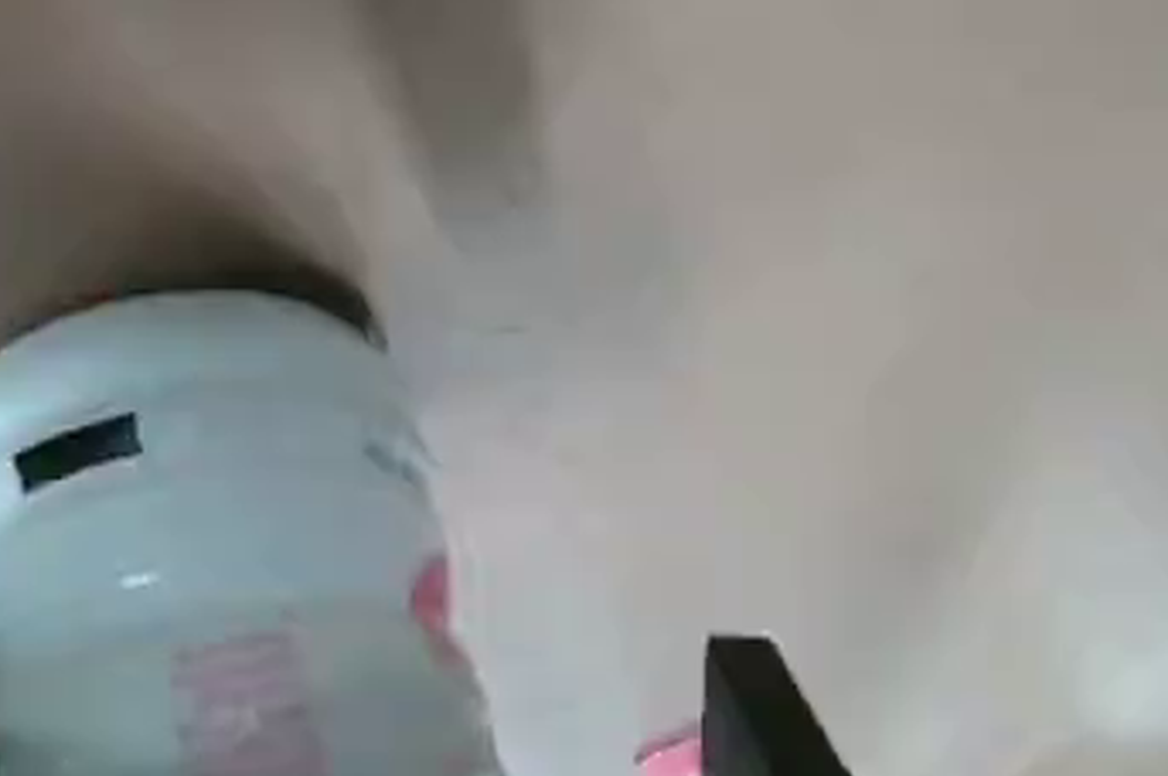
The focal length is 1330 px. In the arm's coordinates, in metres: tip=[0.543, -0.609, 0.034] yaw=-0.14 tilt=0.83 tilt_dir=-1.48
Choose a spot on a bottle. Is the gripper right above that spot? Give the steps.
Bottle: at (206, 685)
Spot straight below the gripper: (266, 381)
Gap right in the image ≈ -0.013 m
Gap up in the image ≈ 0.026 m, ignoring height (the point only appears below the landing spot because of the viewpoint)
Image right, in the arm's axes = (cos(yaw), sin(yaw)) = (cos(-0.14), sin(-0.14)) = (0.990, -0.140)
Image up, in the arm's axes = (-sin(yaw), cos(yaw)) = (0.140, 0.990)
Move = gap right · image right + gap up · image up = -0.013 · (0.990, -0.140) + 0.026 · (0.140, 0.990) = (-0.009, 0.028) m
Target = tip + move = (0.543, -0.609) + (-0.009, 0.028) = (0.534, -0.581) m
Length of the move = √((-0.009)² + 0.028²) = 0.029 m
Lined up (within 0.02 m)? 0.029 ≥ 0.02, so no
